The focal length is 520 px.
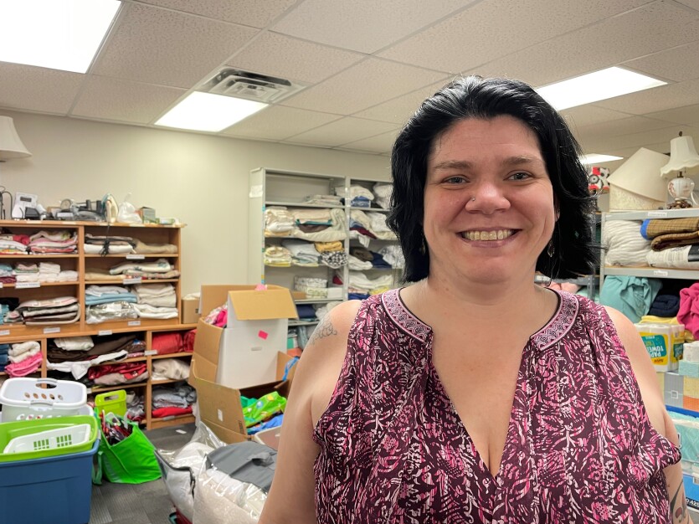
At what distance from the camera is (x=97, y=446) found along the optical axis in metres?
2.78

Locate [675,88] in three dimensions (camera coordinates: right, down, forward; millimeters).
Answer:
(2041, -1089, 3241)

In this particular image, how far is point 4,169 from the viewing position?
3.96 meters

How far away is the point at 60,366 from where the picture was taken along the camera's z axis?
12.6 feet

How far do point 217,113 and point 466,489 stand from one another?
12.3 ft

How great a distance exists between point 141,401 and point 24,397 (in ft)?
3.77

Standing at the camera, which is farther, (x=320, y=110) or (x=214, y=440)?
(x=320, y=110)

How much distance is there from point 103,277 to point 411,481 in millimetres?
3891

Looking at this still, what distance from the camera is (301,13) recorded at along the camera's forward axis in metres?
2.22

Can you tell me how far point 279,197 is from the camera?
5152 millimetres

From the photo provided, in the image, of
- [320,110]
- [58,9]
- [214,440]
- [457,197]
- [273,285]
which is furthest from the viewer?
[273,285]

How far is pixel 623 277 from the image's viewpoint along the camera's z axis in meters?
3.05

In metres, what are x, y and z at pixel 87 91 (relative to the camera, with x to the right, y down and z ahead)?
(-1.70, -1.11, 3.36)

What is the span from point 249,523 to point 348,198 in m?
3.61

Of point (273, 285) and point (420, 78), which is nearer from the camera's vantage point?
point (420, 78)

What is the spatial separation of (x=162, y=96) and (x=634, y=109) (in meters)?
3.33

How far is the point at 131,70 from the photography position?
292 cm

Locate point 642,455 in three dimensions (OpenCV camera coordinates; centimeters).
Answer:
(46, 30, 81)

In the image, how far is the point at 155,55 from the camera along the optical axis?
268 centimetres

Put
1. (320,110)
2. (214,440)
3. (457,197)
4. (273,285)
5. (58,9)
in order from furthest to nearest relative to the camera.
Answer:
(273,285) > (320,110) > (214,440) > (58,9) > (457,197)

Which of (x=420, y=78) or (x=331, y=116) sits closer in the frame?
(x=420, y=78)

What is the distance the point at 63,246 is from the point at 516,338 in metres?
3.91

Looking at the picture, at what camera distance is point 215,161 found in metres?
4.83
